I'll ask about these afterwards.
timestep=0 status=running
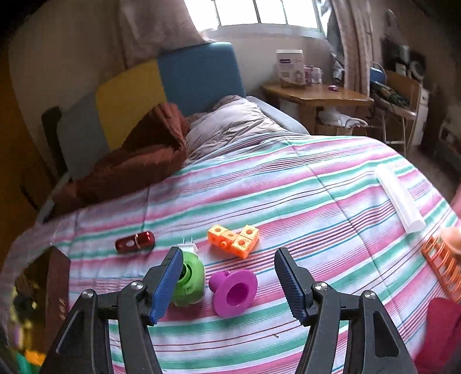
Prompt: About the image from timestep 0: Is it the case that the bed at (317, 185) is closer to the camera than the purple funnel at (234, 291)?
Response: no

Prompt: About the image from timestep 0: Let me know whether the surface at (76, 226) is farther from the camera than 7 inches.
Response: yes

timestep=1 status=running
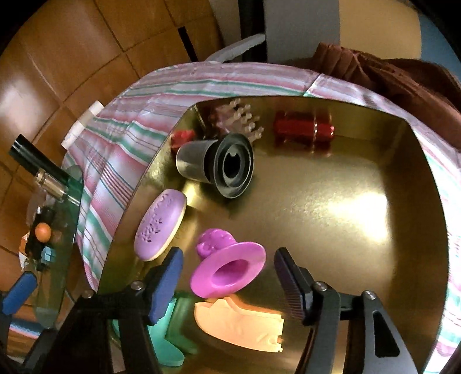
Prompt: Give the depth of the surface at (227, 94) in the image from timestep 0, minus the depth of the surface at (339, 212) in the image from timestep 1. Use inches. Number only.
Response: 25.6

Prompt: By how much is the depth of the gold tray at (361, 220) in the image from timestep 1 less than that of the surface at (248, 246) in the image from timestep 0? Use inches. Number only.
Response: 3.0

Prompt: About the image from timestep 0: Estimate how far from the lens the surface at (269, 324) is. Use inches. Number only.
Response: 5.7

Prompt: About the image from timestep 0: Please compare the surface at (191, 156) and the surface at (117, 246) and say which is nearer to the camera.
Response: surface at (117, 246)

